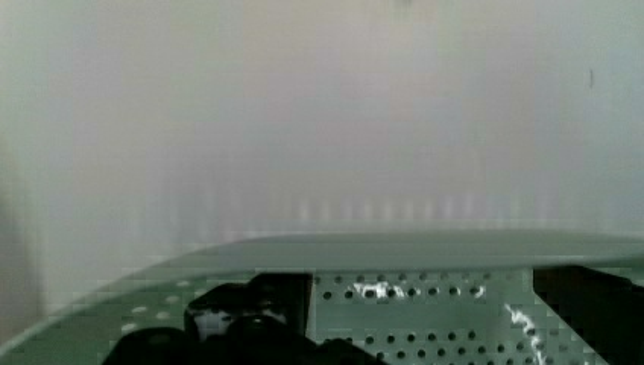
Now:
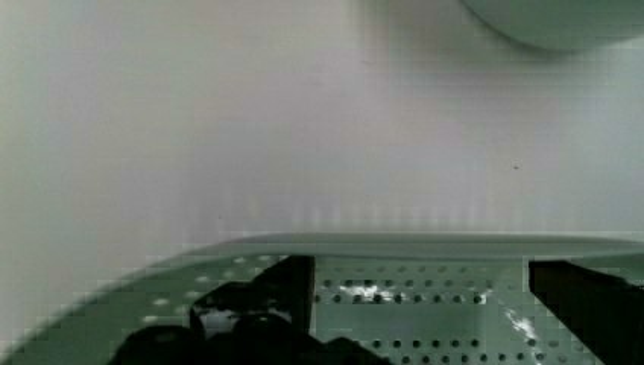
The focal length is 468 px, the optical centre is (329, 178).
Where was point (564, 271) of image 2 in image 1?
on the gripper
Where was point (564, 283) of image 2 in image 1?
on the gripper
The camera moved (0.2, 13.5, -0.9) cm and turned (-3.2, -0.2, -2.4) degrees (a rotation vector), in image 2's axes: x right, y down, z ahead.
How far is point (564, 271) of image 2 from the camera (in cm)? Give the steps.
In image 1: it moves with the camera, so can't triangulate
Depth ~ 14.9 cm
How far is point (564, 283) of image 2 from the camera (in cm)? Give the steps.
In image 1: it moves with the camera, so can't triangulate
Depth ~ 14.9 cm
